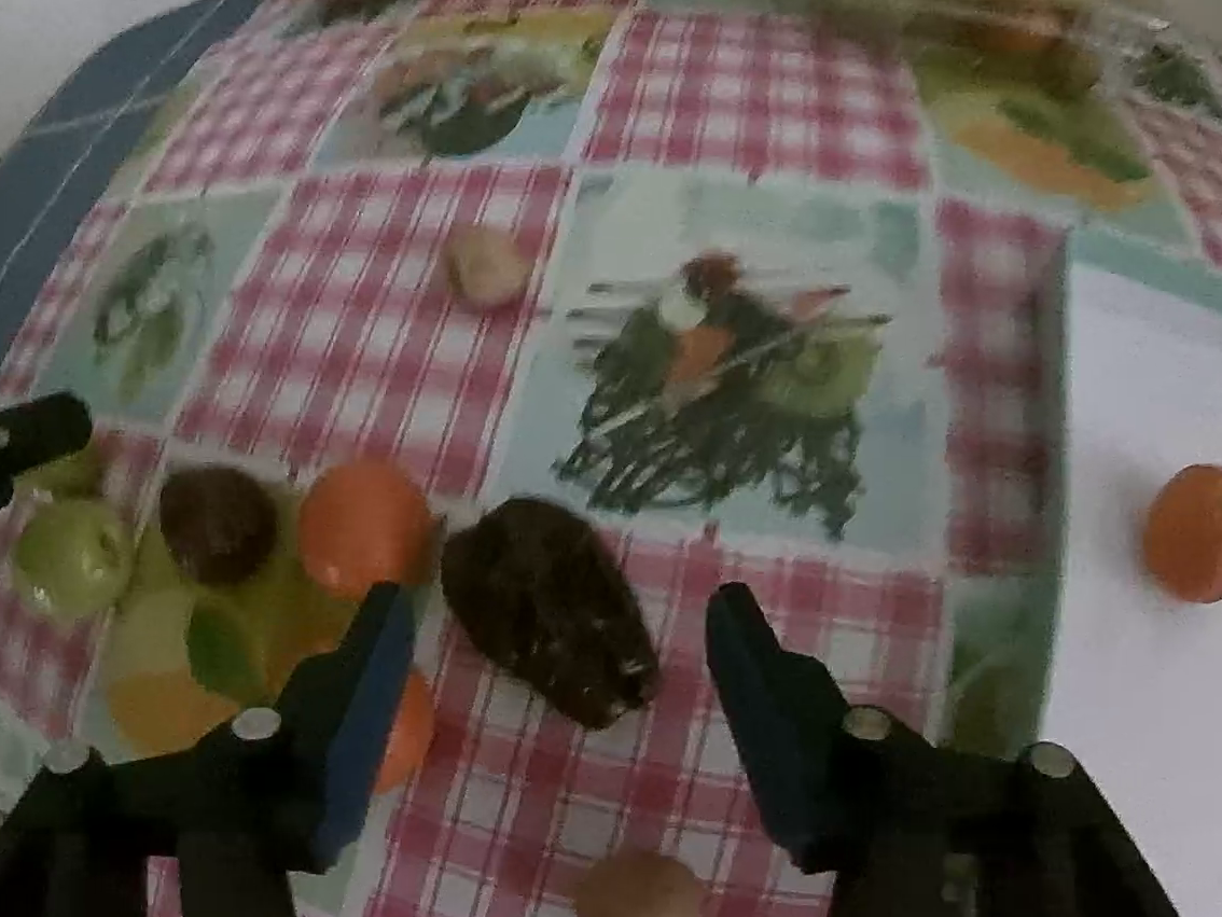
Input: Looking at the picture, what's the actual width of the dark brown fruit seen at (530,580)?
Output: 34 mm.
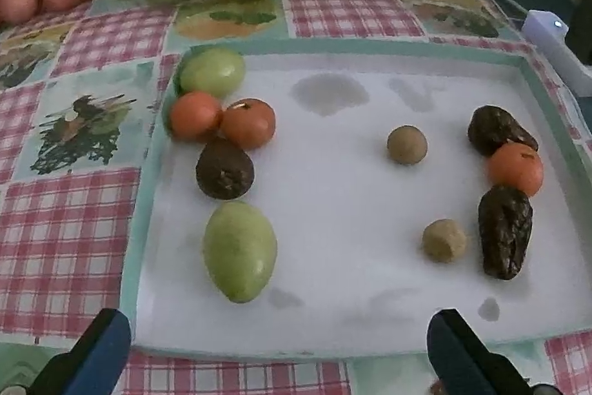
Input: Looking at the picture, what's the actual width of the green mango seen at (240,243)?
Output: 38 mm.
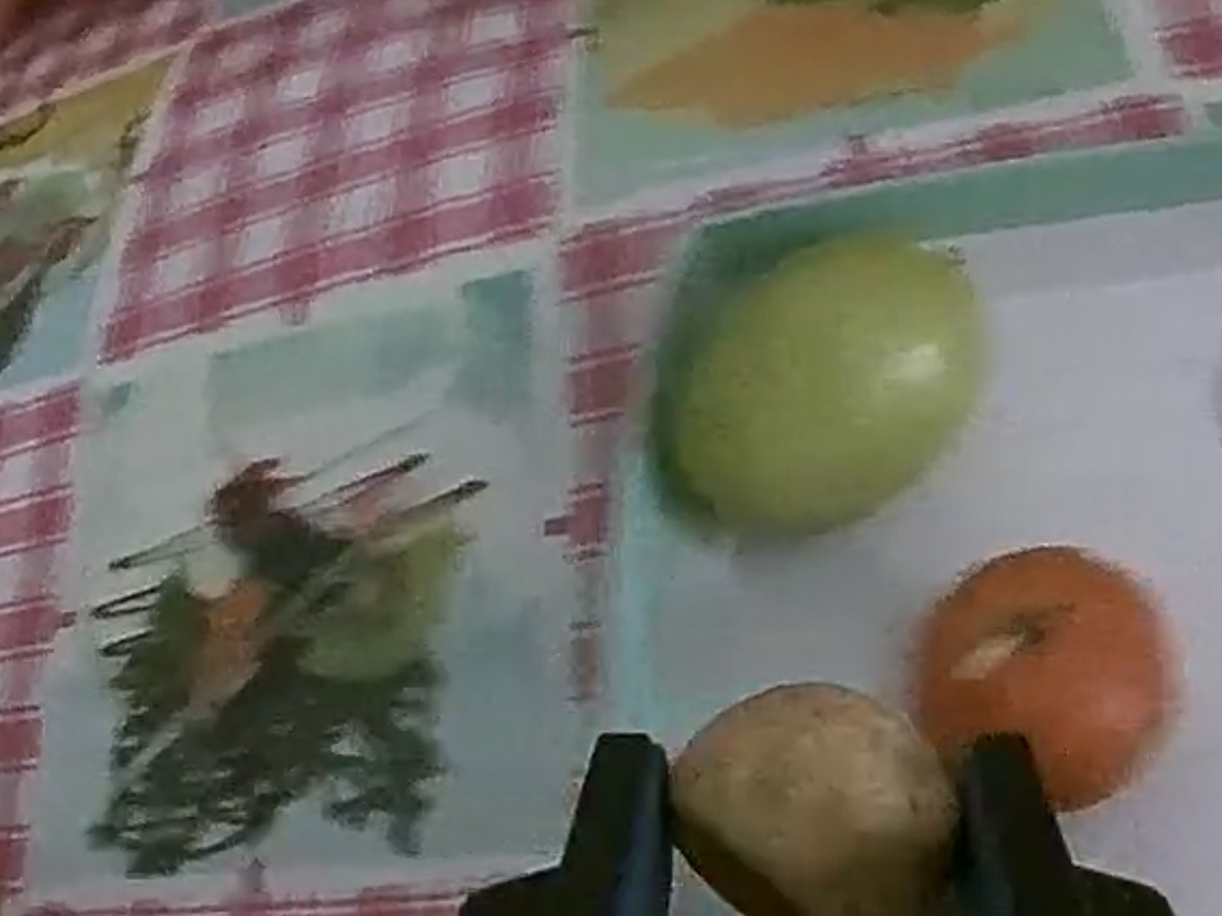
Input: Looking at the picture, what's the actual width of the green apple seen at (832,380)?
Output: 52 mm.
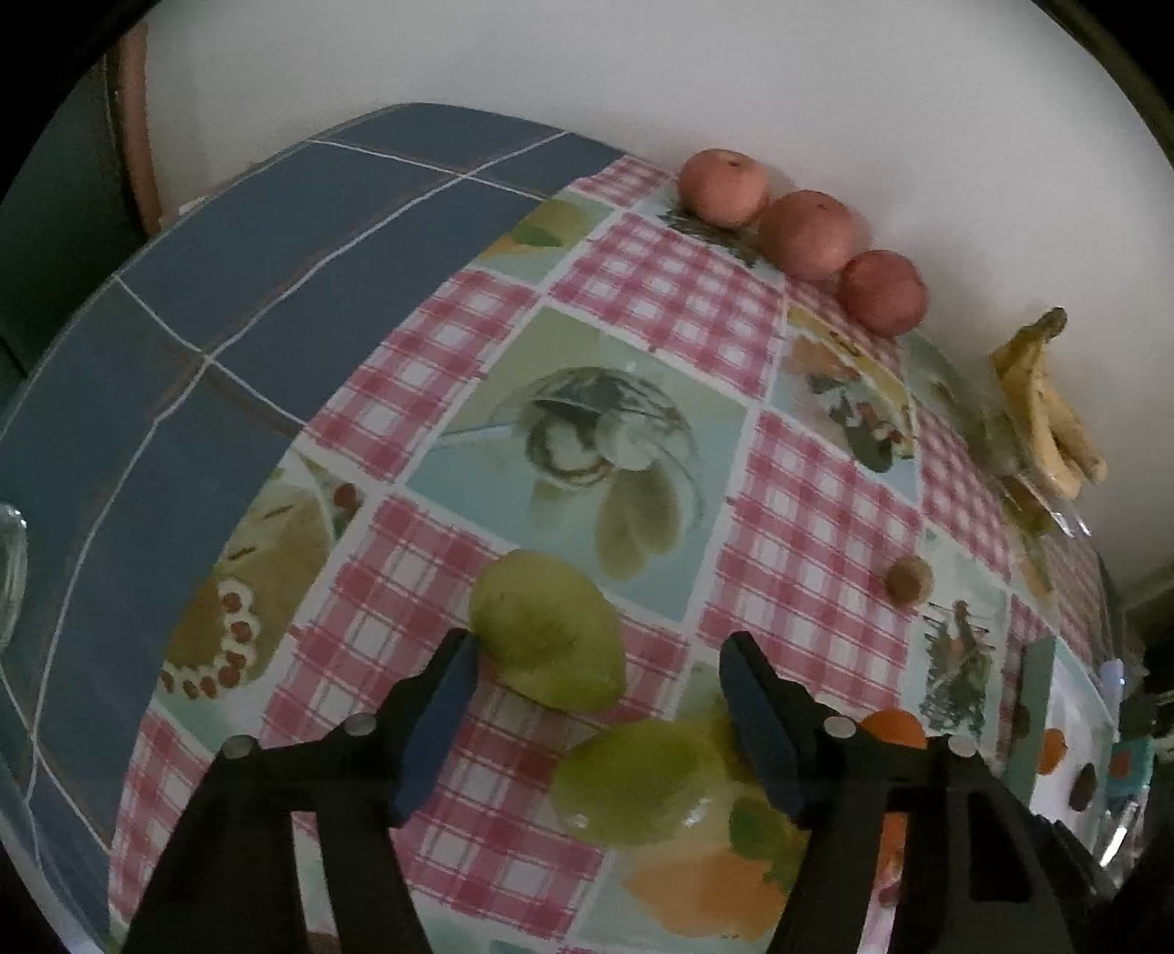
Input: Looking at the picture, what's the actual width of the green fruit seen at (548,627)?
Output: 36 mm.
